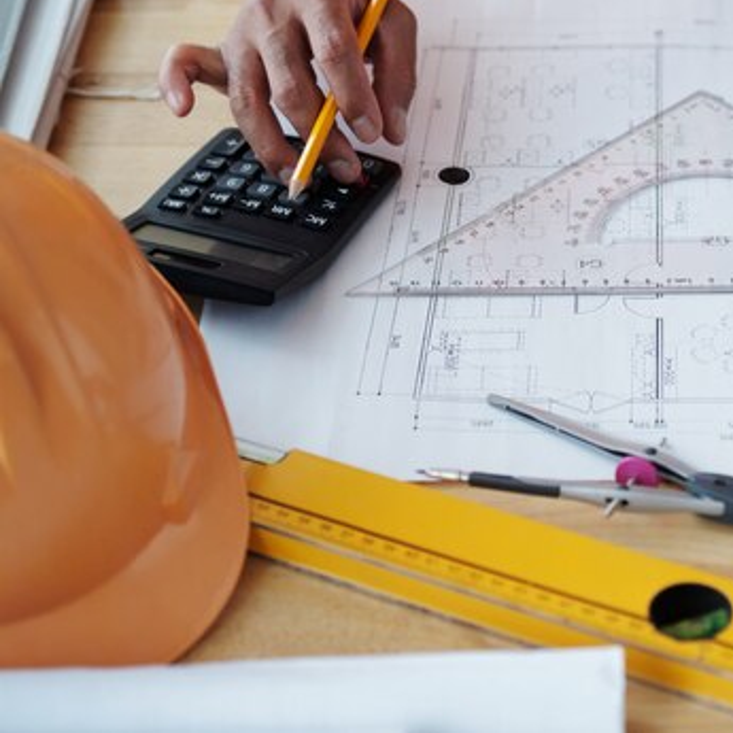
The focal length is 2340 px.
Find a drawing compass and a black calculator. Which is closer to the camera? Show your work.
Drawing compass: at (659, 462), depth: about 89.8 cm
Black calculator: at (249, 222), depth: about 99.8 cm
Depths: 89.8 < 99.8
Answer: drawing compass
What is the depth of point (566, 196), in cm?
103.8
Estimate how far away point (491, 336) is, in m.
0.96
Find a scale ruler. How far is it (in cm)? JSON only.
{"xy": [689, 226], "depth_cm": 102.1}
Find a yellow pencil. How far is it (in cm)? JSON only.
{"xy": [330, 103], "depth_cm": 104.0}
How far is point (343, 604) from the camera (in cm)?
85.7
